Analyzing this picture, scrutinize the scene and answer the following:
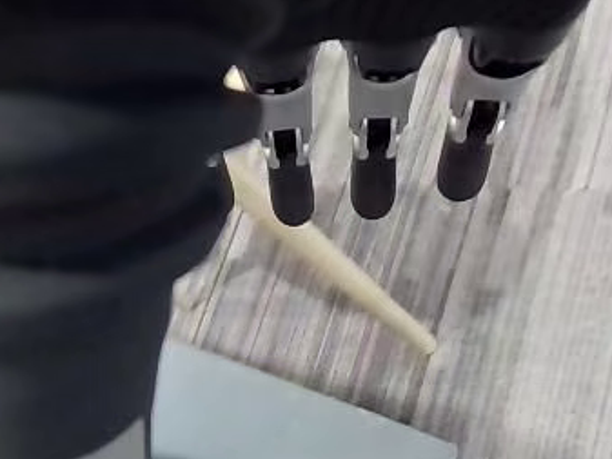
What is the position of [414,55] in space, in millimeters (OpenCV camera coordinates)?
(24, -38, 135)

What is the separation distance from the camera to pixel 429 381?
66.5 cm

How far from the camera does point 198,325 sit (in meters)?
0.862

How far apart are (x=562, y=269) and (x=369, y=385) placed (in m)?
0.258

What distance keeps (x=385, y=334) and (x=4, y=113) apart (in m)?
0.699

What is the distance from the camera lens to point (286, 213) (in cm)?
19.5

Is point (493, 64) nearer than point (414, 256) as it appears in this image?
Yes

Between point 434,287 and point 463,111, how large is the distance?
1.911 ft

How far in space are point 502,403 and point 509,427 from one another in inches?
1.03

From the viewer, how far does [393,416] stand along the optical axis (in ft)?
2.180

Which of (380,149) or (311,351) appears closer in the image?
(380,149)

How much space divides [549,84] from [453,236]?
0.236 m

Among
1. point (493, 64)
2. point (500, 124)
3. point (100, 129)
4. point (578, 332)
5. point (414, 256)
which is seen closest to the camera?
point (100, 129)

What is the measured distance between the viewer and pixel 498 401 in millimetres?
622

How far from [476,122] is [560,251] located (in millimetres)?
576

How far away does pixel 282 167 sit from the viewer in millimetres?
178

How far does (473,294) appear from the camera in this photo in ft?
2.275

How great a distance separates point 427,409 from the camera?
65.0 centimetres

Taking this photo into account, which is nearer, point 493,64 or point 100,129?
point 100,129

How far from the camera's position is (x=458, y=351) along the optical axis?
0.667 meters

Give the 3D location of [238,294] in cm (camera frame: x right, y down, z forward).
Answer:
(-10.1, 9.9, 85.0)

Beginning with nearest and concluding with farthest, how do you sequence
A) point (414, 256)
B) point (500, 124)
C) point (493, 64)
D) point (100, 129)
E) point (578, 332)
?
point (100, 129)
point (493, 64)
point (500, 124)
point (578, 332)
point (414, 256)

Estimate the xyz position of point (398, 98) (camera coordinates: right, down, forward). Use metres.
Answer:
(0.025, -0.035, 0.161)
